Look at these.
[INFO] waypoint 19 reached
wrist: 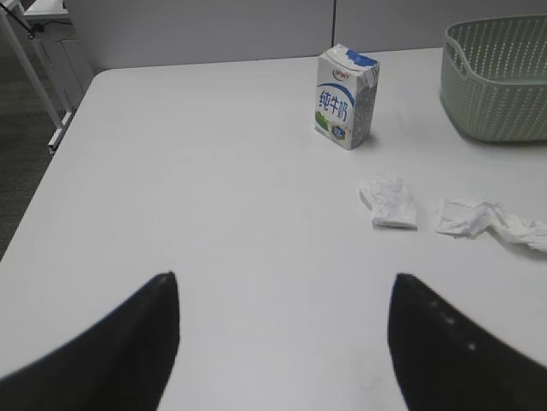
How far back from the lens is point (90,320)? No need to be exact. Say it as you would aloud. three hundred seventy-five millimetres
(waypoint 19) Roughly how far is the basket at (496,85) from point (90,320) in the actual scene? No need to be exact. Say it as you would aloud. four hundred seventy-three millimetres
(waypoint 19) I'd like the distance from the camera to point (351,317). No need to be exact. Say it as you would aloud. three hundred seventy-seven millimetres
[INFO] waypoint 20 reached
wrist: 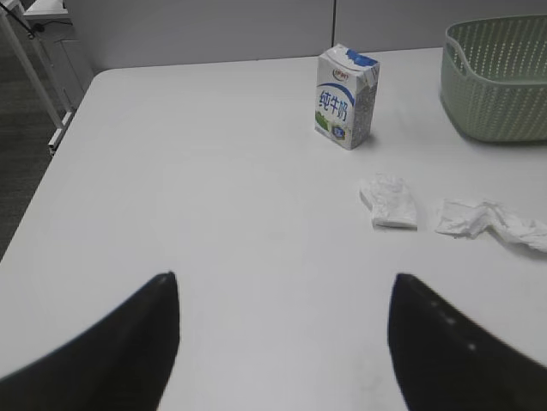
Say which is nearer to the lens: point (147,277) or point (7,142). point (147,277)
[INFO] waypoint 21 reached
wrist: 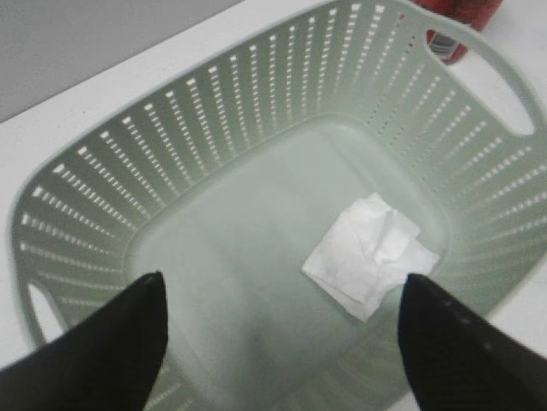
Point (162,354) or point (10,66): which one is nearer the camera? point (162,354)
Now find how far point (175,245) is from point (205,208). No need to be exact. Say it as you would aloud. thirty-nine millimetres
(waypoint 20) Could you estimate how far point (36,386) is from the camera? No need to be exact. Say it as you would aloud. sixty-eight millimetres
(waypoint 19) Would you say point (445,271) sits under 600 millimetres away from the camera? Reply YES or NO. YES
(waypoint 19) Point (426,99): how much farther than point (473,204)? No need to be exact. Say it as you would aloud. one hundred forty-nine millimetres
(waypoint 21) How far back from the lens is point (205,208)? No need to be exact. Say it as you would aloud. three hundred fifty-eight millimetres
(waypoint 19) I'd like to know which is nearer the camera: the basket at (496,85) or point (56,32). the basket at (496,85)
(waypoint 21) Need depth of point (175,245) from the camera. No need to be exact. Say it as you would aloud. three hundred forty-six millimetres
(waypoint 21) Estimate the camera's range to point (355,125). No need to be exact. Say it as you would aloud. three hundred eighty-four millimetres
